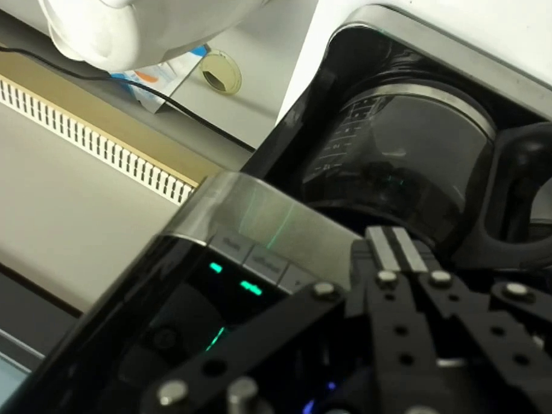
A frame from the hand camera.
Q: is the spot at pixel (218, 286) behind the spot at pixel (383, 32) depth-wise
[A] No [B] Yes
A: A
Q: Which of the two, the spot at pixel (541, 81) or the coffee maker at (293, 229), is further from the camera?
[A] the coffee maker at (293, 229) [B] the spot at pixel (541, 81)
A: B
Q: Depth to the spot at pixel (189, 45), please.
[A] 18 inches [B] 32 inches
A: A
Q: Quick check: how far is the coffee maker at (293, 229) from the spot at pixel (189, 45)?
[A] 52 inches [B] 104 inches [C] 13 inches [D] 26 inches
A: C
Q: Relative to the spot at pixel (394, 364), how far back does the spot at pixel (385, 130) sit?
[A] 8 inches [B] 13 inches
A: A
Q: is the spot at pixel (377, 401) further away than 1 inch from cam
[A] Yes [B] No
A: A
